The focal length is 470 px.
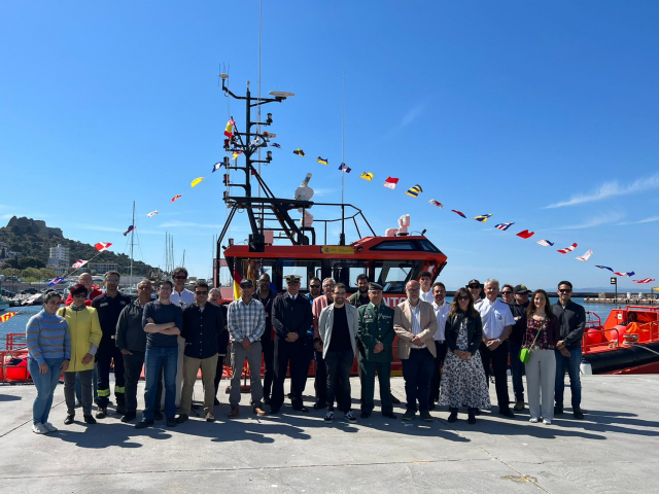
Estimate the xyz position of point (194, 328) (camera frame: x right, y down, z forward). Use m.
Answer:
(-1.73, 1.04, 6.02)

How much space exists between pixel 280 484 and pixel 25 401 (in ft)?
15.9

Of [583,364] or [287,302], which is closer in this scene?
[287,302]

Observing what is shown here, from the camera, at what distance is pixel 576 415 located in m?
6.30

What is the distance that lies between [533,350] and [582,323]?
0.80 meters

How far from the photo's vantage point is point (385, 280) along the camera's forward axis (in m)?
9.86

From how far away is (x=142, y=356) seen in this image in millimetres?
6030

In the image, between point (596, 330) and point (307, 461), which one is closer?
point (307, 461)

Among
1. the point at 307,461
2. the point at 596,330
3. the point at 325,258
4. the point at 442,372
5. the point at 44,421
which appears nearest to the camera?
the point at 307,461

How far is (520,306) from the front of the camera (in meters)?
7.36

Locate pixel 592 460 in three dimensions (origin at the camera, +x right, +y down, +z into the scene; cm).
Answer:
(257, 209, 467)

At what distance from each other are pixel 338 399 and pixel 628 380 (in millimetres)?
6332

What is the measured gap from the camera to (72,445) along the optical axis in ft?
16.2

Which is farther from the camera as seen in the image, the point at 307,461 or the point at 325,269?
the point at 325,269

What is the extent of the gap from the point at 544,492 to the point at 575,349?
311 centimetres

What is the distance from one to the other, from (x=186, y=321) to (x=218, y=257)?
4256mm

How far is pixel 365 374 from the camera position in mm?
6246

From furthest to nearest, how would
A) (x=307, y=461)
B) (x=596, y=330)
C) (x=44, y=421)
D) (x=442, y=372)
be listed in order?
(x=596, y=330), (x=442, y=372), (x=44, y=421), (x=307, y=461)

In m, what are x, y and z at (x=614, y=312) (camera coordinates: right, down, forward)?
(10.34, 2.38, 17.40)

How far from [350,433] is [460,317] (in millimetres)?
2010

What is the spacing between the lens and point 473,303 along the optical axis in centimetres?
622

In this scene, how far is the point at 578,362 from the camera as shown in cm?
648

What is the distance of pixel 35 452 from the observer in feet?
15.4
